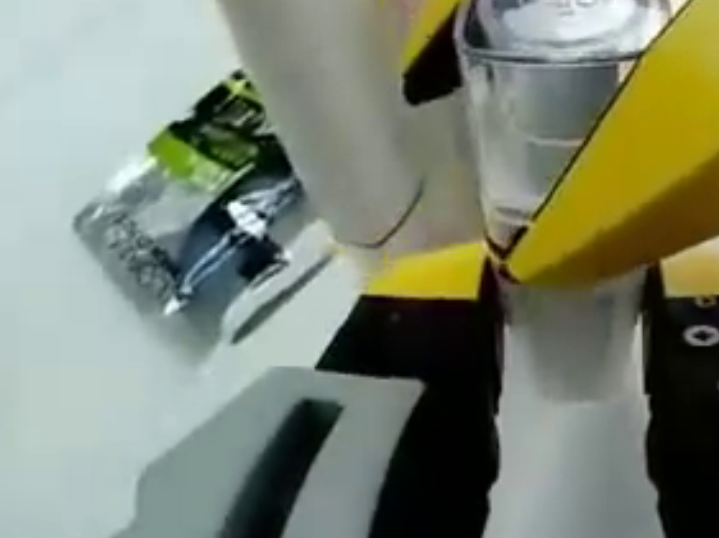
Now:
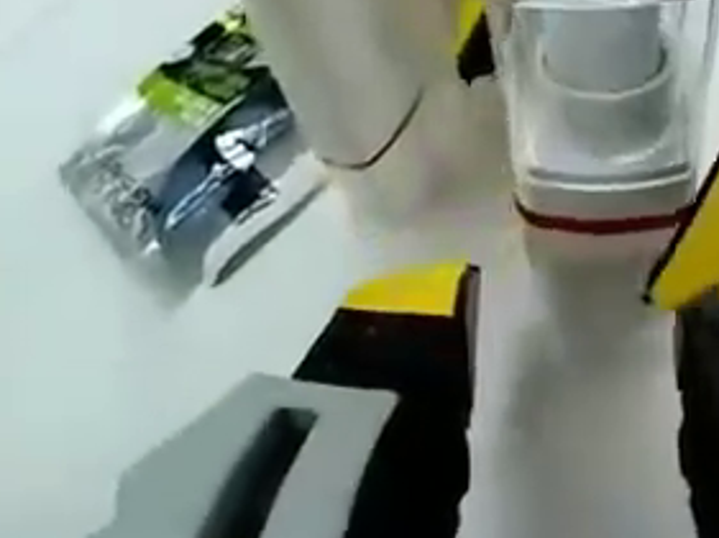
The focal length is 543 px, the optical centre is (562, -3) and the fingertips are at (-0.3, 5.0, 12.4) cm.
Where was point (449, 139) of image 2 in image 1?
[447, 219]
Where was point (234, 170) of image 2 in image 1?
[247, 237]
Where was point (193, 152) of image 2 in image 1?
[206, 217]
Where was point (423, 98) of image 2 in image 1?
[425, 189]
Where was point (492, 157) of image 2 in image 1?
[475, 215]
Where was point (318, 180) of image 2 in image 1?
[328, 249]
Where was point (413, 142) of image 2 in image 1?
[416, 226]
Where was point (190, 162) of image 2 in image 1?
[204, 228]
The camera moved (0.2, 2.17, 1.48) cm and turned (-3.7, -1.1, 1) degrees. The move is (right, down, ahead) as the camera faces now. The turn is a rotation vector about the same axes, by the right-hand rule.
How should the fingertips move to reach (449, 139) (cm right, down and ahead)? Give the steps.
In image 1: (447, 219)
Lens distortion: too large to triangulate
Depth by eye ~ 18.6 cm
Right of the camera ~ -4.1 cm
Down from the camera ~ 5.1 cm
From the fingertips = (right, down, depth) - fingertips = (-4.1, 5.1, 18.6) - (-0.3, 5.0, 12.4) = (-3.8, 0.1, 6.2) cm
Between the fingers? no
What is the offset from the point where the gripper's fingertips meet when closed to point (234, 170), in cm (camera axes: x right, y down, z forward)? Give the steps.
In image 1: (247, 237)
Lens distortion: too large to triangulate
Depth by eye ~ 17.2 cm
Right of the camera ~ -12.6 cm
Down from the camera ~ 6.6 cm
From the fingertips = (right, down, depth) - fingertips = (-12.6, 6.6, 17.2) - (-0.3, 5.0, 12.4) = (-12.3, 1.6, 4.8) cm
Between the fingers? no
